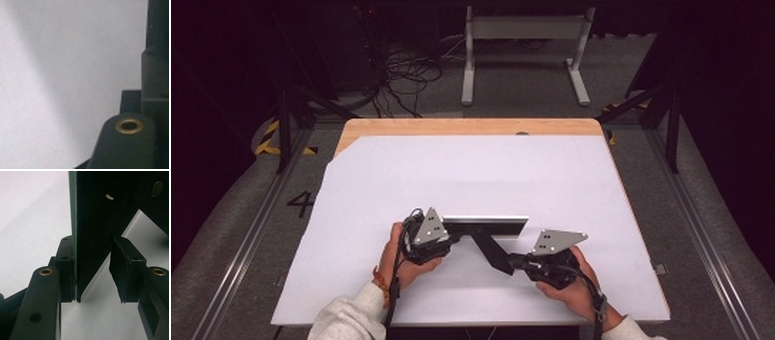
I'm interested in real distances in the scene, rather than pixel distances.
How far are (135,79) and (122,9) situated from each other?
4.5cm

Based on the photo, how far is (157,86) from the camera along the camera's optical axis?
0.08m

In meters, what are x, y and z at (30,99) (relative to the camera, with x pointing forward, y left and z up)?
(0.168, 0.025, -0.006)

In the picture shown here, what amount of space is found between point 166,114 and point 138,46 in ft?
0.32

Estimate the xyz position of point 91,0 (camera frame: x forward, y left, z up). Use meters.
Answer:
(0.191, -0.004, 0.048)

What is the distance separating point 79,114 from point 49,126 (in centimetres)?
1.4

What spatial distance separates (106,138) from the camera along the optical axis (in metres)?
0.07

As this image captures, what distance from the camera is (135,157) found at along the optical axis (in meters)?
0.06

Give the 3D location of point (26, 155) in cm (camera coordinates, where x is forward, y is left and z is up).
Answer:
(15.4, 2.4, -3.0)

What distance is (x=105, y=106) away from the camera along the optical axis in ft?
0.52

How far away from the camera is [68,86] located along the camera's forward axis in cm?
16.7

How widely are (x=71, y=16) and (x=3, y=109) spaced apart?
0.200 feet

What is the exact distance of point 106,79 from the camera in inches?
6.45

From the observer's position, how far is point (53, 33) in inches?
7.28

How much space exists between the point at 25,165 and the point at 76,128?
0.083ft

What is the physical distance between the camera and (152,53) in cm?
9.4

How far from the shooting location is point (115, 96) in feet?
0.52
